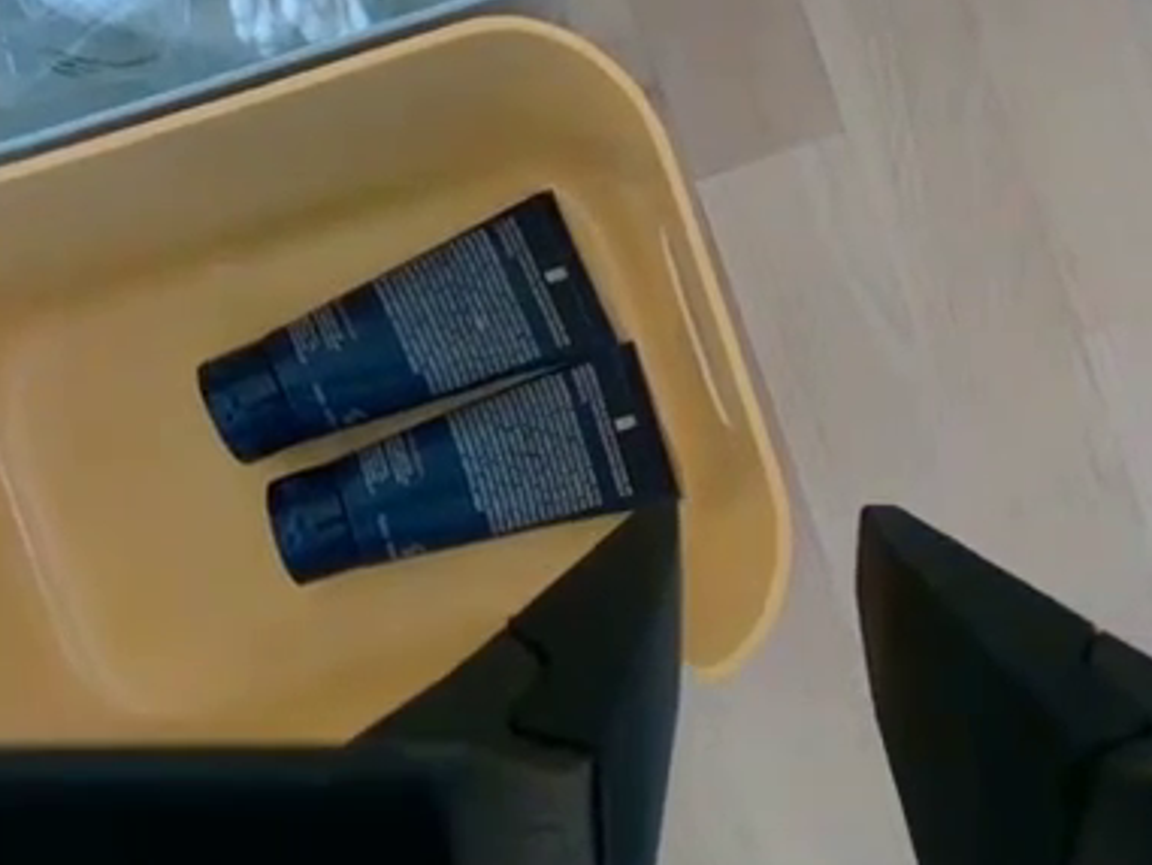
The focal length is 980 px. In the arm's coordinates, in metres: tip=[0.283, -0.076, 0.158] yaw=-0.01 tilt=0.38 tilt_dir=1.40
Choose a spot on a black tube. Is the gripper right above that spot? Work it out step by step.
Black tube: pixel (482, 313)
Where the gripper would land: (691, 459)
Error right in the picture ≈ -0.055 m
Error up in the picture ≈ 0.039 m
Picture right, in the arm's axes = (cos(yaw), sin(yaw)) = (cos(-0.01), sin(-0.01)) = (1.000, -0.010)
Picture up, in the arm's axes = (-sin(yaw), cos(yaw)) = (0.010, 1.000)
Move = error right × picture right + error up × picture up = -0.055 × (1.000, -0.010) + 0.039 × (0.010, 1.000) = (-0.055, 0.040) m
Goal = tip + move = (0.283, -0.076) + (-0.055, 0.040) = (0.228, -0.036) m
Length of the move = √((-0.055)² + 0.040²) = 0.068 m
Lined up (within 0.02 m)? 0.068 ≥ 0.02, so no
